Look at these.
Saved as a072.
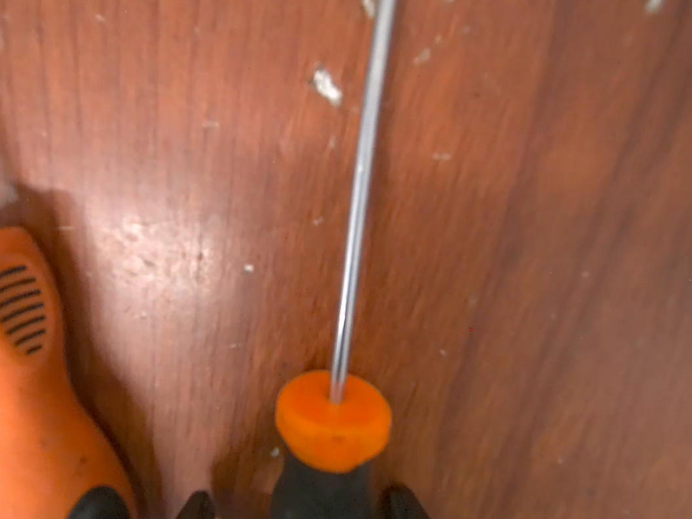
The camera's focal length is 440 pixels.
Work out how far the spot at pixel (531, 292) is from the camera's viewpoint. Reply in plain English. The camera is 0.079 meters from the spot at pixel (531, 292).
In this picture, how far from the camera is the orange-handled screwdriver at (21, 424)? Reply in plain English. Roughly 0.070 meters from the viewpoint.
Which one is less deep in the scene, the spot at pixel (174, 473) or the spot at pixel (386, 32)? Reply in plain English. It looks like the spot at pixel (386, 32) is nearer.
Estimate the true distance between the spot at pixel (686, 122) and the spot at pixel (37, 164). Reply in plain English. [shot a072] Straight line: 0.101 meters.
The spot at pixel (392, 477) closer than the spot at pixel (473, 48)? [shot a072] no
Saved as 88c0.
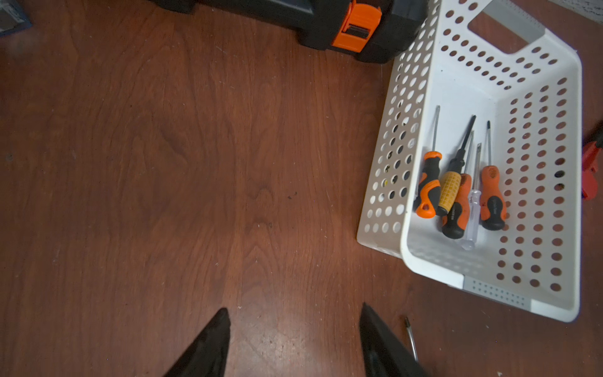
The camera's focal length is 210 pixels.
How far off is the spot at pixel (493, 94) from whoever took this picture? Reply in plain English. Roughly 0.332 meters from the viewpoint.
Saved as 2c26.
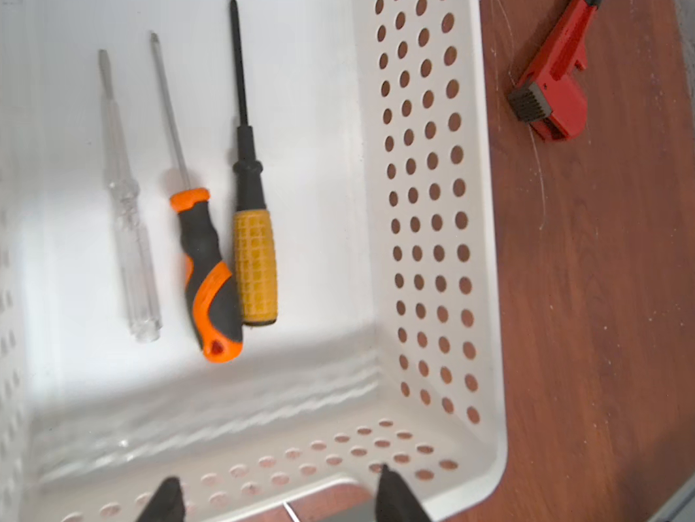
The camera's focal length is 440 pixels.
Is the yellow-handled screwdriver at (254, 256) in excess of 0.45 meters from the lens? no
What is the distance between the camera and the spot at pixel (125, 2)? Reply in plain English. About 0.197 meters from the camera.
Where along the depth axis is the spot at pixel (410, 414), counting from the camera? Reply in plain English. The depth is 0.263 meters.
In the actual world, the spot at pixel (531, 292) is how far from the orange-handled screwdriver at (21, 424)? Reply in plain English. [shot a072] It's about 0.090 meters.
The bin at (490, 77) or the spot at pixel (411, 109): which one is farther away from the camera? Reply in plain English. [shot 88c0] the bin at (490, 77)
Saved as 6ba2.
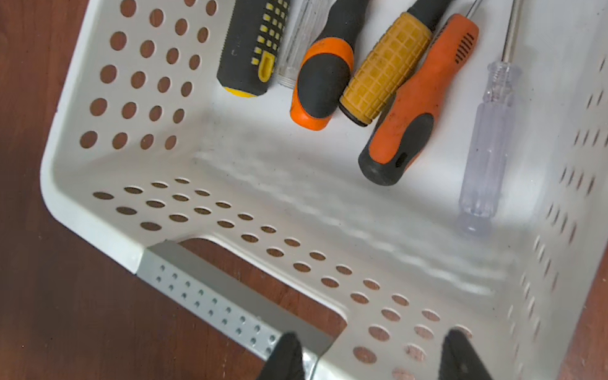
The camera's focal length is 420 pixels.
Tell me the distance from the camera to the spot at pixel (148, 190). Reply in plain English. That's 0.219 meters.
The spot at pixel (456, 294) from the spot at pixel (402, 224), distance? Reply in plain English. They're about 0.040 meters apart.
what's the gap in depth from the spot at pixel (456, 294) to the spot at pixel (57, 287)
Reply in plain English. 0.129 meters, approximately.
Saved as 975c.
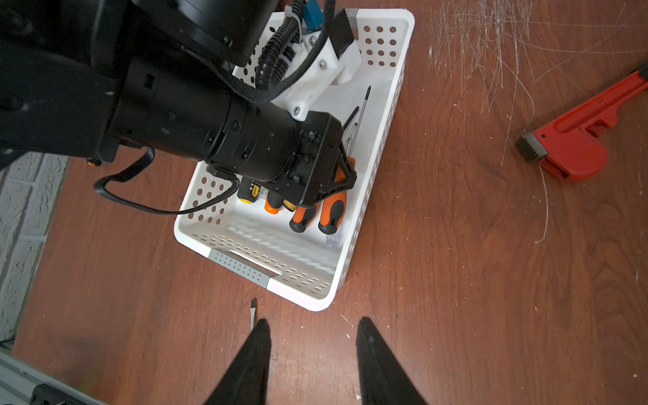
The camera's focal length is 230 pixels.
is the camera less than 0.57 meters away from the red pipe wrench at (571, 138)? yes
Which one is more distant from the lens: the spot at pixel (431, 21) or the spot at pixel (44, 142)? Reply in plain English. The more distant is the spot at pixel (431, 21).
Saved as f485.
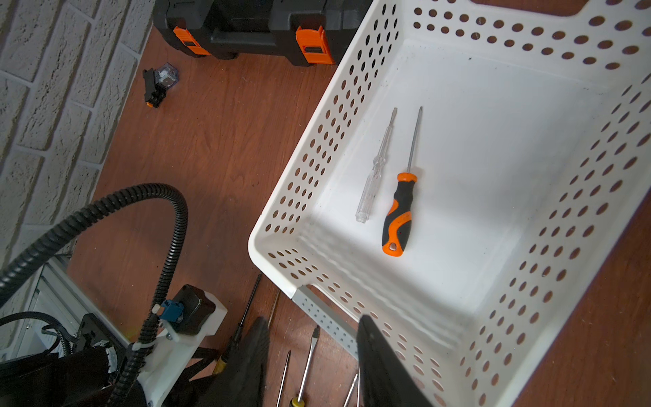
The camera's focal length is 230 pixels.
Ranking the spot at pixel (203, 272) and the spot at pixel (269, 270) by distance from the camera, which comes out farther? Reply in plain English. The spot at pixel (203, 272), by depth.
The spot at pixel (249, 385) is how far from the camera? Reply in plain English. Approximately 0.061 meters.
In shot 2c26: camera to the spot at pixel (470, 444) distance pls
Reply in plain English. Its depth is about 0.233 meters.
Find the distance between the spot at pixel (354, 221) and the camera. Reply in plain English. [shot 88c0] Looks like 0.246 meters.
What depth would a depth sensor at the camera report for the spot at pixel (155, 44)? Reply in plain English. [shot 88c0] Estimated at 0.216 meters.
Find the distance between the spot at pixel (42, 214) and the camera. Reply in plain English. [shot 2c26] It's 0.182 meters away.
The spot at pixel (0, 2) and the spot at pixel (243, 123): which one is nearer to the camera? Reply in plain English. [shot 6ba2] The spot at pixel (243, 123), it seems.
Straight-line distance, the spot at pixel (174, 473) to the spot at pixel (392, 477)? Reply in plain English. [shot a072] About 0.046 meters, straight-line.
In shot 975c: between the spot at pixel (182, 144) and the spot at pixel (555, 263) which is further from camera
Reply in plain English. My answer is the spot at pixel (555, 263).
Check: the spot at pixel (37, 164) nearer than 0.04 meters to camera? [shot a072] no
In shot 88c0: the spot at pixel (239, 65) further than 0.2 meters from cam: yes
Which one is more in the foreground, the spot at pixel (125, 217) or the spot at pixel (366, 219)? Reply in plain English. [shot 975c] The spot at pixel (366, 219) is closer.
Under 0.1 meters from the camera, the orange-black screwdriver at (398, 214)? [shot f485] no
